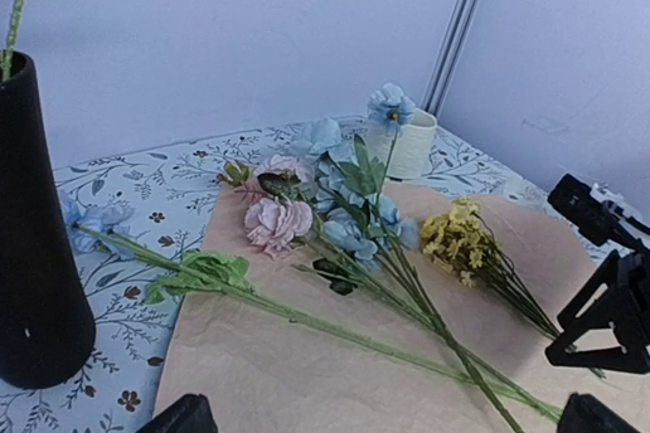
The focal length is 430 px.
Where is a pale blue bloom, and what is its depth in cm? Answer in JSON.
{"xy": [391, 107], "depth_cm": 50.8}
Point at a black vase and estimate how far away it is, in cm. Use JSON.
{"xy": [40, 325], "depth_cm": 19.6}
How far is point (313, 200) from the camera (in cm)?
45.5
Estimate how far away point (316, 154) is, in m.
0.462
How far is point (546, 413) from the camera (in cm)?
33.5
